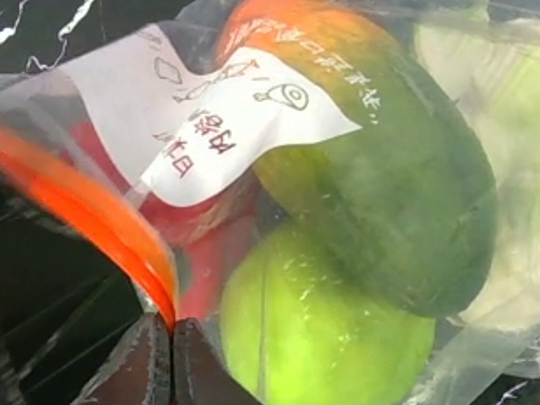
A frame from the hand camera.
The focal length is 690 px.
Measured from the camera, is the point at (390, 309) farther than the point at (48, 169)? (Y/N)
Y.
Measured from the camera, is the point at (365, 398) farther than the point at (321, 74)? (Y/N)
Y.
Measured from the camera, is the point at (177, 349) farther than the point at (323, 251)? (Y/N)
N.
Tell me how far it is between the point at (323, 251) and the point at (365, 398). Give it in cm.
Approximately 5.3 cm.
